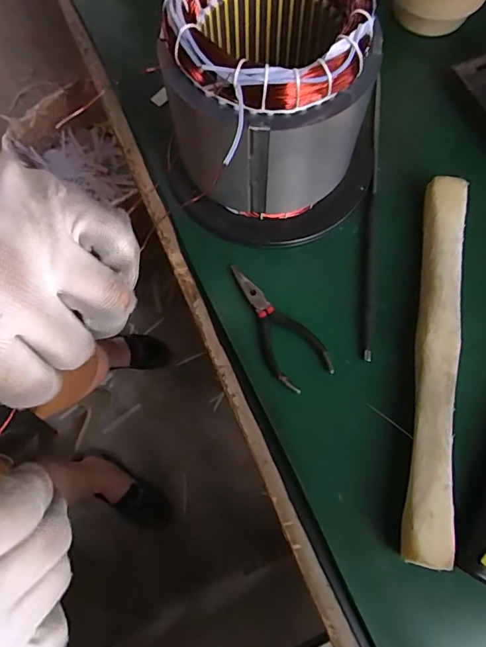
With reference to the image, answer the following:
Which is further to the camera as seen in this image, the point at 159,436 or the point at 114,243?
the point at 159,436

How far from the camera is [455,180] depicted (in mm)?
417

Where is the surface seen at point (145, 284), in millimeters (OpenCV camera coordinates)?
(-271, -110, 1263)

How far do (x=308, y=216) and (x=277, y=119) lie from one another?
13.0 cm

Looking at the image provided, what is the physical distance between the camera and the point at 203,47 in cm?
28.0

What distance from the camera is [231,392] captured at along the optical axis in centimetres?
38.7

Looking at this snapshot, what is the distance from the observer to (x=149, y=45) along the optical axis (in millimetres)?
578

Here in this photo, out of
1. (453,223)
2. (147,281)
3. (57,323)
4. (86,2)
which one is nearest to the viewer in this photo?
(57,323)

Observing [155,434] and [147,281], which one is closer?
[155,434]

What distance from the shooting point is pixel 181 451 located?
44.40 inches

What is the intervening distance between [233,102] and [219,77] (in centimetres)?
1.9

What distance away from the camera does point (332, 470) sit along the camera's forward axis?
1.181 ft

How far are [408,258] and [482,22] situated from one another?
39.2 centimetres

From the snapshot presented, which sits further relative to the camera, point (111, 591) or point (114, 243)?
point (111, 591)

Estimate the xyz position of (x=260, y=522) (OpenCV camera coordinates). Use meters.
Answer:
(0.041, 0.462, 1.051)

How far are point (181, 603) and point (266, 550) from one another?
0.703 feet

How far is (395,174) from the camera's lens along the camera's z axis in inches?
18.25

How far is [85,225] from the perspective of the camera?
168mm

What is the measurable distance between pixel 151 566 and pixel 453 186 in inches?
38.91

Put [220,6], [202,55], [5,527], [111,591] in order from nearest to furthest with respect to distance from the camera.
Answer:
[5,527] < [202,55] < [220,6] < [111,591]

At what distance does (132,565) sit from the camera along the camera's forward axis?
1.019m

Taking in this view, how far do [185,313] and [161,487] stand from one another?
45.0 centimetres

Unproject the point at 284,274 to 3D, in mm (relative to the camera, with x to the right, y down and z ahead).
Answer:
(39, -46, 422)
